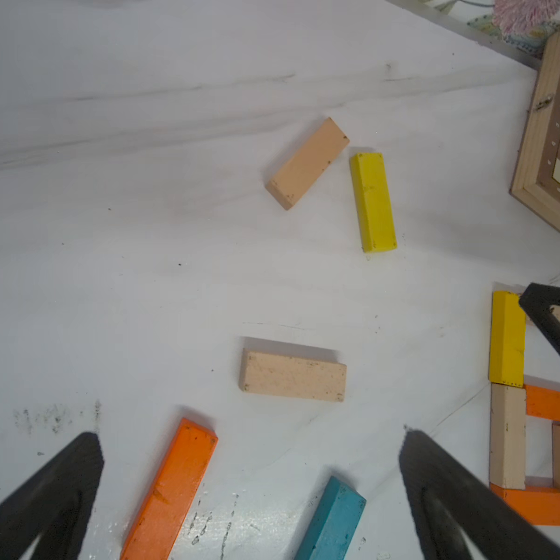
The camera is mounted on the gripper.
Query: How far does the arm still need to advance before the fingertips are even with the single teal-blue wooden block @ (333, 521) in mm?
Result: 75 mm
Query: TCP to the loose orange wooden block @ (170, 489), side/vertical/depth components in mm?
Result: 57 mm to the left, 135 mm down, 68 mm forward
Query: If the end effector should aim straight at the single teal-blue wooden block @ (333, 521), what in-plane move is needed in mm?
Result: 63 mm to the right, 185 mm down
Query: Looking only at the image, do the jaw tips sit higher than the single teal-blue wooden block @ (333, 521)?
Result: yes
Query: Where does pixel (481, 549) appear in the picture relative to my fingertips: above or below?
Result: below
